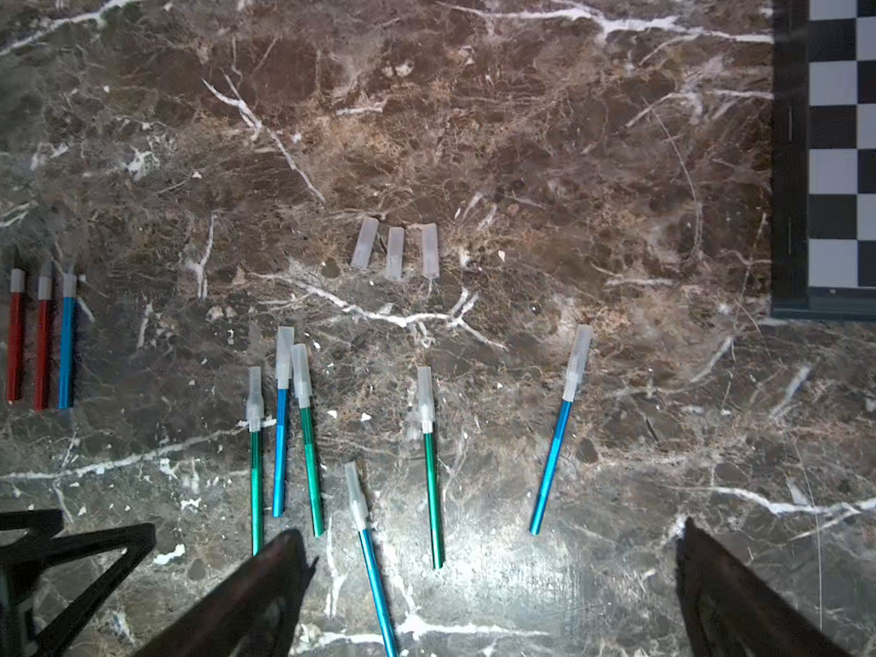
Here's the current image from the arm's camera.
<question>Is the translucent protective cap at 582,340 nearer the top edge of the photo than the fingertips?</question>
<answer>Yes.</answer>
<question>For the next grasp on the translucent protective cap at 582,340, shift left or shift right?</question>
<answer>Right.</answer>
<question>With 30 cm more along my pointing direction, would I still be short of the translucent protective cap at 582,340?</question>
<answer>No.</answer>
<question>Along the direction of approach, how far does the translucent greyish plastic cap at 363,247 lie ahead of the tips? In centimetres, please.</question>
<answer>23.5 cm.</answer>
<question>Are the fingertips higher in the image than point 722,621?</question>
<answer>Yes.</answer>
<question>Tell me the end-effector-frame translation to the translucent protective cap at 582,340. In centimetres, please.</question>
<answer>Right: 6.8 cm / down: 3.5 cm / forward: 17.9 cm.</answer>
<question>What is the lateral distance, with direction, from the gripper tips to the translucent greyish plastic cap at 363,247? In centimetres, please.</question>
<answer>Left: 10.3 cm.</answer>
